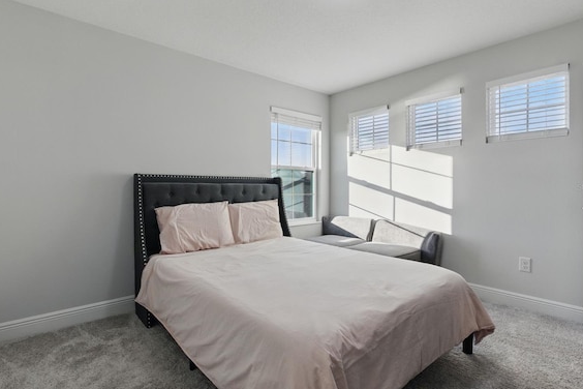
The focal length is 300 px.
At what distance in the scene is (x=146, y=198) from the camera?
263 centimetres

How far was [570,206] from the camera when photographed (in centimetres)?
261

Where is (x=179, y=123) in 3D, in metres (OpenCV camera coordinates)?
(-1.13, -0.72, 2.99)

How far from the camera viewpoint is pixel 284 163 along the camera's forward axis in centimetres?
408

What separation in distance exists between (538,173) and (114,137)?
3.78 metres

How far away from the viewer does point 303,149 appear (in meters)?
4.35

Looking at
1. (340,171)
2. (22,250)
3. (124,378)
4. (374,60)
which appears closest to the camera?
(124,378)

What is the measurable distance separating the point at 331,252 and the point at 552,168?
6.83 ft

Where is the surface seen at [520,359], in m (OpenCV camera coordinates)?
(1.48, 1.07, 2.03)

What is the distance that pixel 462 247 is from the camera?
10.7 ft

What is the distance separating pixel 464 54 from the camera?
3.14 meters

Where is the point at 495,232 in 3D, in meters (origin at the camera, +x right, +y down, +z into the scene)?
(2.00, 0.37, 3.02)

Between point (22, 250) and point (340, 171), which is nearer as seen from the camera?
point (22, 250)

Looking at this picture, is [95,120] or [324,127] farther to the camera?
[324,127]

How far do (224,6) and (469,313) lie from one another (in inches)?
107

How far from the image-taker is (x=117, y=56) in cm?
260

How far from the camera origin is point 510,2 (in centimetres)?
226

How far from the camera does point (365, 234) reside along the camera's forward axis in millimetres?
3879

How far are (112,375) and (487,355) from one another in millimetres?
2391

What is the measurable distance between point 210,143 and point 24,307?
6.77 ft

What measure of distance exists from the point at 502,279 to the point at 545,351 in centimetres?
95

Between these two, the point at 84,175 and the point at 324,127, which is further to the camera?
the point at 324,127

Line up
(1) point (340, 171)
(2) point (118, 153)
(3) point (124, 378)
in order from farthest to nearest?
(1) point (340, 171) → (2) point (118, 153) → (3) point (124, 378)
